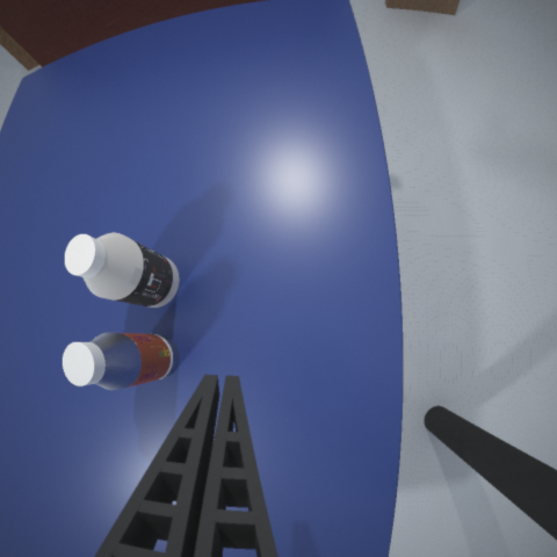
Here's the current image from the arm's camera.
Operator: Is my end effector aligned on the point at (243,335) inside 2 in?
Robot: no
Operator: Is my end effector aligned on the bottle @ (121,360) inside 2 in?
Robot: no
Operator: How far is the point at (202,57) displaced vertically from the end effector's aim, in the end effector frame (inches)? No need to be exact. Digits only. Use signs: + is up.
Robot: 7
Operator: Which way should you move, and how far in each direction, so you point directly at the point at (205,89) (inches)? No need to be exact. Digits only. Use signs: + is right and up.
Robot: (-3, 5)
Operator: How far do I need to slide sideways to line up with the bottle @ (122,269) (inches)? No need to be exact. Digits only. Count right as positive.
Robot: -4
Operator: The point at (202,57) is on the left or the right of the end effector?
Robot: left
